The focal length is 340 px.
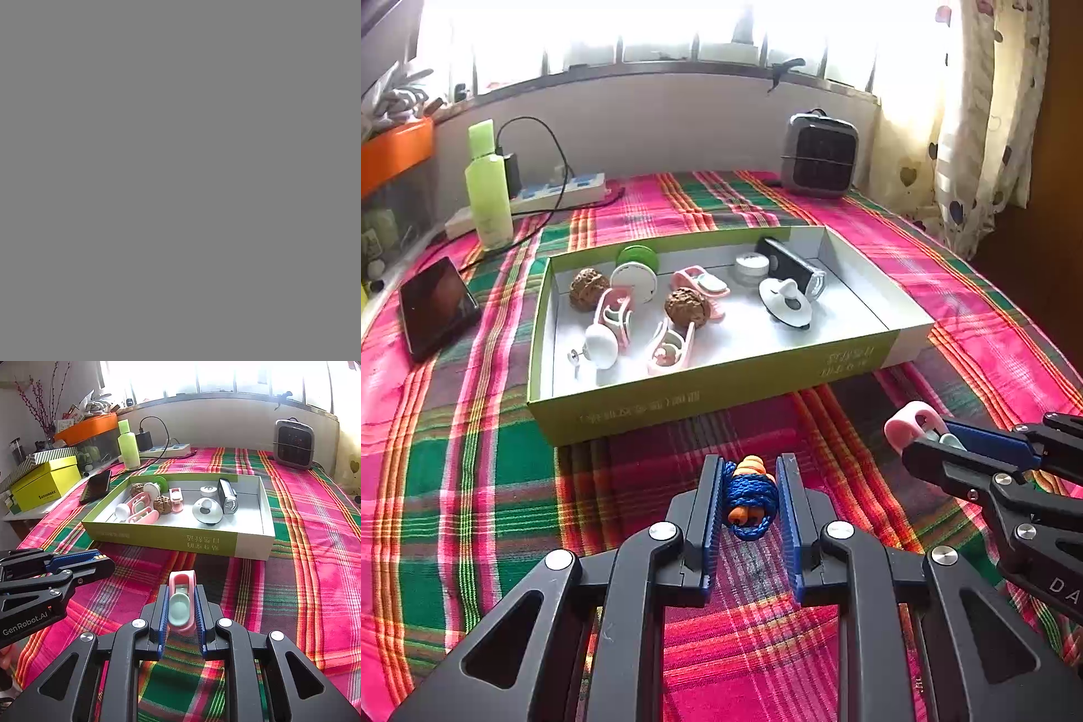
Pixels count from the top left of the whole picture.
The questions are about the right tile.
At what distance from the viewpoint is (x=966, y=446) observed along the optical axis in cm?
12.3

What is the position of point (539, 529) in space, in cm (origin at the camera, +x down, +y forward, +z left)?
(7.6, 12.8, 8.7)

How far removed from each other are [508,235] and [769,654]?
45.0 cm

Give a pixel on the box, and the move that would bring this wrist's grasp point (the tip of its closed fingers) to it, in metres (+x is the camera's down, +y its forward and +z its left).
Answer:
(693, 397), offset (-0.023, 0.037, 0.024)

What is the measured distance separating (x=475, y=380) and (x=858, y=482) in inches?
9.55

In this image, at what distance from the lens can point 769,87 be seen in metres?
0.519

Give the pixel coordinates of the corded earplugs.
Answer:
(748, 500)

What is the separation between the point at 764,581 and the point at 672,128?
2.244 feet

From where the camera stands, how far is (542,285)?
7.95 inches

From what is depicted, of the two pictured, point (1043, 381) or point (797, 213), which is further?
point (797, 213)

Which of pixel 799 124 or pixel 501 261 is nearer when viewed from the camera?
pixel 501 261

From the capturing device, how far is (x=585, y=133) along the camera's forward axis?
489mm

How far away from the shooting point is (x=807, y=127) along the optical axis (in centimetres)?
40.1

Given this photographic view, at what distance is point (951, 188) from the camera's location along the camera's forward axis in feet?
1.629

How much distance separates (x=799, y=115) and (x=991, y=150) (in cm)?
63.5

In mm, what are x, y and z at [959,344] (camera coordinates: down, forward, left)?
(-16, 239, -199)

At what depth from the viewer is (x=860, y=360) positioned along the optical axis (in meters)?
0.192

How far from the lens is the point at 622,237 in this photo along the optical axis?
0.330m

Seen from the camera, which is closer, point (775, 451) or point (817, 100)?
point (775, 451)
